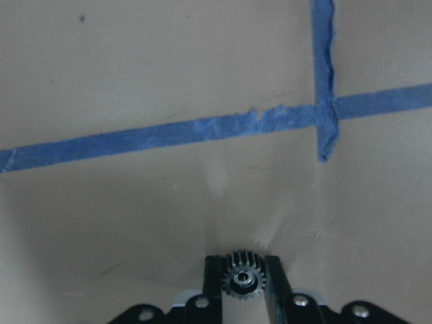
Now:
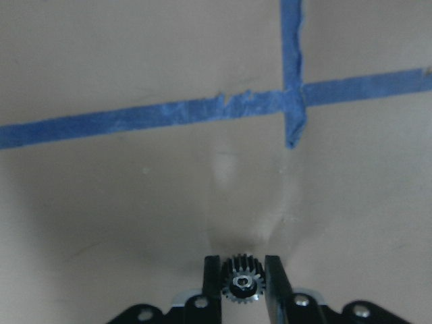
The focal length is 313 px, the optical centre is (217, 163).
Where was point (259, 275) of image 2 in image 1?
on the gripper
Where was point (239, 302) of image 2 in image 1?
on the gripper
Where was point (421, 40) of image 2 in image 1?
out of view
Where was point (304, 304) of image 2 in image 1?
on the gripper
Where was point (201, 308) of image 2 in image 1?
on the gripper
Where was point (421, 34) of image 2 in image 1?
out of view
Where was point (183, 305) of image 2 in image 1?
on the gripper
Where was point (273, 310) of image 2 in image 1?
on the gripper
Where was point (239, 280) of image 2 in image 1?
on the gripper
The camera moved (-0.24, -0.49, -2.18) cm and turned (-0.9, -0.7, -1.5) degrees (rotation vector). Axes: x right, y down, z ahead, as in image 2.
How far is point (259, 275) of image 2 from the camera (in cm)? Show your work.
Match in image 1: it moves with the camera, so can't triangulate
Depth ≈ 14.0 cm
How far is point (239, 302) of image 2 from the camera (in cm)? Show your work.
Match in image 1: it moves with the camera, so can't triangulate
Depth ≈ 11.3 cm
